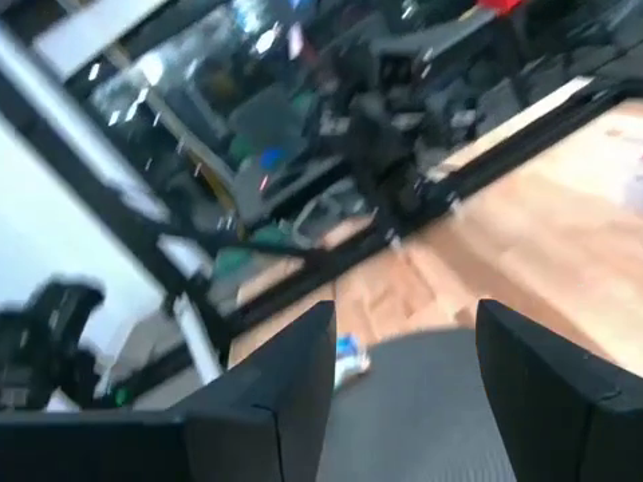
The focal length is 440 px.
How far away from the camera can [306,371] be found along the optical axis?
74 millimetres

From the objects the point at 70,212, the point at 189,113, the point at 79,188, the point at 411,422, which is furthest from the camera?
the point at 189,113

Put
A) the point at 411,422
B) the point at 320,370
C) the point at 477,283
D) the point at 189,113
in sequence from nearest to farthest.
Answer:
the point at 320,370
the point at 411,422
the point at 477,283
the point at 189,113

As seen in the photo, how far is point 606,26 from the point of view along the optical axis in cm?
307.2

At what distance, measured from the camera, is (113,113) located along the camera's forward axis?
139.57 inches

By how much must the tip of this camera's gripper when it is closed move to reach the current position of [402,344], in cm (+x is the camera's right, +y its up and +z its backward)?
(6.7, -9.4, -35.8)

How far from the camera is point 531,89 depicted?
3.092m

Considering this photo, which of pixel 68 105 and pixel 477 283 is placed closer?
pixel 477 283

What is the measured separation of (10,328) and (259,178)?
695mm

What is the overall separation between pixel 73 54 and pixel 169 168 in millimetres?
1015

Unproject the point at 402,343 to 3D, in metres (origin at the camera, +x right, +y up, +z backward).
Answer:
(0.089, -0.112, -0.468)

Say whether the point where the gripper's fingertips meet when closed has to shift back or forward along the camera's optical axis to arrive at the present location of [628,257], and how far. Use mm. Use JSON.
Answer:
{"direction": "forward", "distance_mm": 276}

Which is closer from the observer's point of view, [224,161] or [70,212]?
[70,212]

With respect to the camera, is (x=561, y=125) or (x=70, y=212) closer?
(x=561, y=125)

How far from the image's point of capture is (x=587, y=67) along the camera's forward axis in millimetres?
2891

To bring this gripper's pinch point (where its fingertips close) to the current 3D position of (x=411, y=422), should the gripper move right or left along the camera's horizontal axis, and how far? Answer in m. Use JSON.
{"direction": "right", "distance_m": 0.058}

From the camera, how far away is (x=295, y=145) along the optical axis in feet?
4.025

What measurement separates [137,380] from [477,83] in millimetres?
3189

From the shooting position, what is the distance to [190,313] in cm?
66.7

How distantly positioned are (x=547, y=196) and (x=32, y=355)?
2.498 feet

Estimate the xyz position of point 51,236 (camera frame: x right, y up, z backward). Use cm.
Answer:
(-180.5, 3.1, -311.7)

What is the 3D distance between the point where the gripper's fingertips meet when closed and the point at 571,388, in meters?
0.050

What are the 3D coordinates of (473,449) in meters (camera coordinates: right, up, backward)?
(0.118, -0.161, -0.324)

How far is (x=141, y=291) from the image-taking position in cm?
344.9

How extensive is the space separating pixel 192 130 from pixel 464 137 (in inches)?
138.07

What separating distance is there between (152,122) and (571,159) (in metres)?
3.556

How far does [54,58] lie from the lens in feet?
10.976
